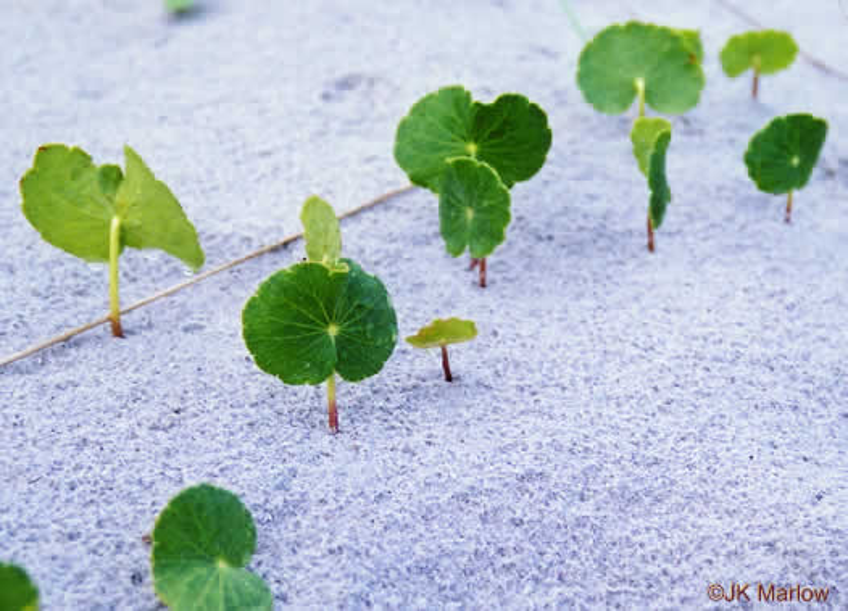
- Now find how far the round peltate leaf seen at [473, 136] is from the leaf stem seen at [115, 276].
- roughly 10.5 centimeters
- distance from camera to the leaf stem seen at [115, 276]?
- roughly 32.4 centimeters
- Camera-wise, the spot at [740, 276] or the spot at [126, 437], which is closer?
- the spot at [126, 437]
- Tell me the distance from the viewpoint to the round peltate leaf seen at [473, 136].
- roughly 35.2 centimeters
